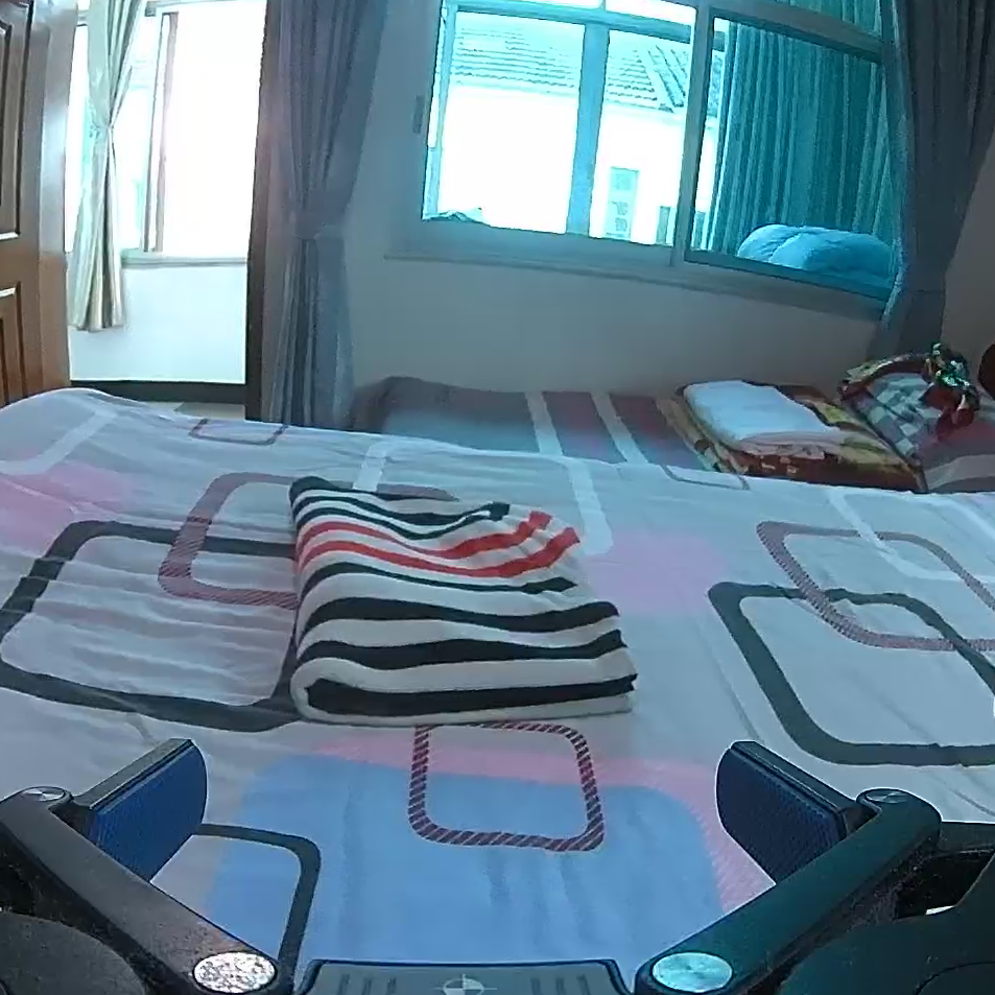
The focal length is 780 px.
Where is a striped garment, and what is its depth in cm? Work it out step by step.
Position in the image: (453, 612)
Opposite edges: (296, 599), (615, 608)
Size in pixels = sqrt((615 - 296)^2 + (608 - 599)^2) = 319 px
True size ≈ 21.0 cm
Depth = focal length * true size / size in pixels = 780 * 21.0 / 319 = 51.3 cm
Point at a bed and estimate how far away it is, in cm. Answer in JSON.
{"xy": [671, 831], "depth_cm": 40.1}
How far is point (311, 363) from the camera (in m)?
2.101
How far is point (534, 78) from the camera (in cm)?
201.1
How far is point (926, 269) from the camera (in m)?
2.087
